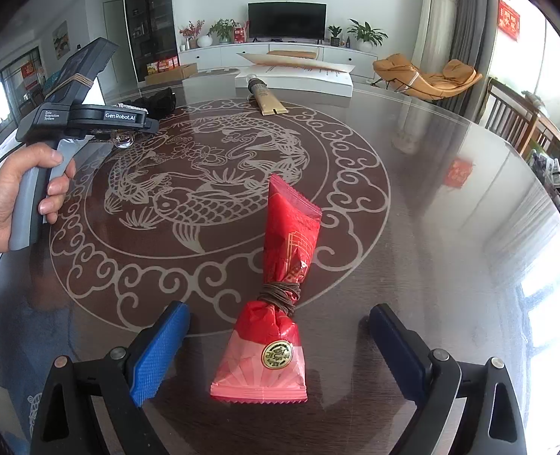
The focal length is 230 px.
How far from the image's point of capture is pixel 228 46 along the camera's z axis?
2117mm

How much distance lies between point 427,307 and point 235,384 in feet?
0.39

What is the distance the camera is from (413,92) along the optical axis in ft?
4.69

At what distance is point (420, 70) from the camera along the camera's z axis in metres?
1.74

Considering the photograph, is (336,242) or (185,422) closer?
(185,422)

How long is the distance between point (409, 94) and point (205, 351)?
83.70 inches

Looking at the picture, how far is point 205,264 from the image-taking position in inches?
5.38

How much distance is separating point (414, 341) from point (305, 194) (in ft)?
0.43

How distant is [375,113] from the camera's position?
305 millimetres

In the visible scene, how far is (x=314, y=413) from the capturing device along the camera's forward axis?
8.4 cm

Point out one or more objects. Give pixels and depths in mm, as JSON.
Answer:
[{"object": "red wrapped packet", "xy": [278, 320], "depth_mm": 92}, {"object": "round dark table", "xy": [443, 215], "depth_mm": 169}]

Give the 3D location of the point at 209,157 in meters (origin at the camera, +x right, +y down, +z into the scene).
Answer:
(-0.069, -0.069, 0.212)

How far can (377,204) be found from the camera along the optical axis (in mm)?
173

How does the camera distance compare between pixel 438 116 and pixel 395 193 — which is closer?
pixel 395 193

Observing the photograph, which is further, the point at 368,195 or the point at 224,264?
the point at 368,195

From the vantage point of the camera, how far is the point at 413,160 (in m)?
0.22

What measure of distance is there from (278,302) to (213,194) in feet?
0.36

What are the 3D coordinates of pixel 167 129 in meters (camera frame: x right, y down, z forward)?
(-0.147, -0.131, 0.262)
